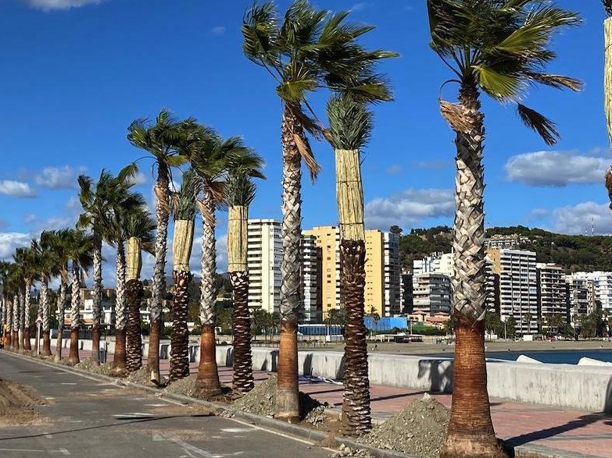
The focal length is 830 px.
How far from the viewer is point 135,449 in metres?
14.9

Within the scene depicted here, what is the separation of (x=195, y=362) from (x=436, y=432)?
36.2 metres

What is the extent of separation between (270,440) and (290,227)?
16.9 feet

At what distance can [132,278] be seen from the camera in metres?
37.0

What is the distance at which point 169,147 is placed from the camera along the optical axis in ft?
101

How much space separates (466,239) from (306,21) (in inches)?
296

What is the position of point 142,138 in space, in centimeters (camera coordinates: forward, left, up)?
(3078, 610, 339)

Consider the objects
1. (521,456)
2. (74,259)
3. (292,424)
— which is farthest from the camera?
(74,259)

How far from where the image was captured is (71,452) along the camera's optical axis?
14.5 m

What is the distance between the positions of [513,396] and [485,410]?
37.0 feet

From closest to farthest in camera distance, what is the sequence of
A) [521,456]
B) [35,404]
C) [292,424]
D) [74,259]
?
[521,456] → [292,424] → [35,404] → [74,259]

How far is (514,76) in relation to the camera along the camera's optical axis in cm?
1306

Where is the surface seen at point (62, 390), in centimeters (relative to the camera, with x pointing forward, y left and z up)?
(3038, 903, -600)

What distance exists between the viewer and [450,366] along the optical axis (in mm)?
27030

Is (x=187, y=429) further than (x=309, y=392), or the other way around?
(x=309, y=392)

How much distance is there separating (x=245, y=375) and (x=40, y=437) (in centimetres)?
760

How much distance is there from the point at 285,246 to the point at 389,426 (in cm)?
564

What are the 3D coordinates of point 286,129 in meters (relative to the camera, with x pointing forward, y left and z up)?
(19.65, 0.47, 2.36)

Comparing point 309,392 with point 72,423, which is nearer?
point 72,423

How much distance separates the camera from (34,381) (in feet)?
117

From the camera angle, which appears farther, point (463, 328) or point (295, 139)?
point (295, 139)

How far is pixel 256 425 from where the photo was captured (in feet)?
63.3

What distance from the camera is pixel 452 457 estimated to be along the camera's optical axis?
1271 centimetres
